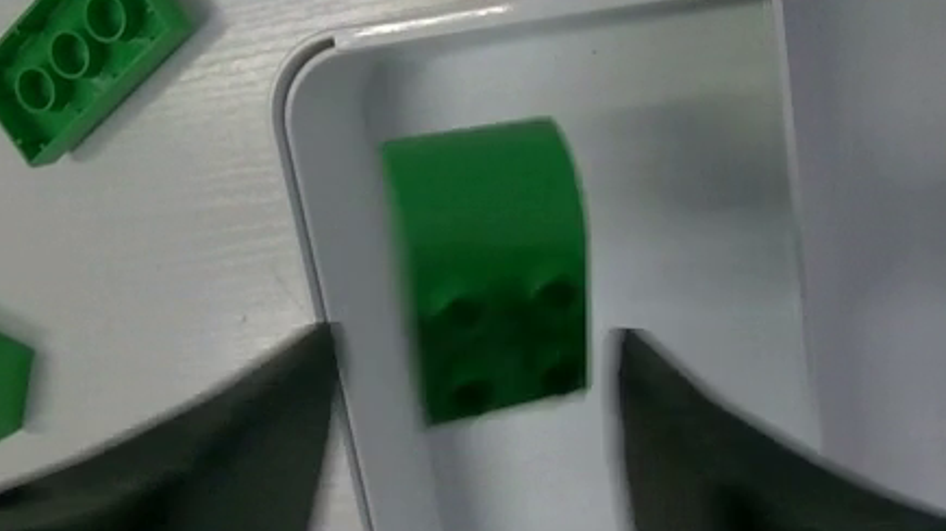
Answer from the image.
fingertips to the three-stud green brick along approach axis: 107 mm.
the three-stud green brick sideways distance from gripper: 111 mm left.
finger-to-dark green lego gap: 21 mm.
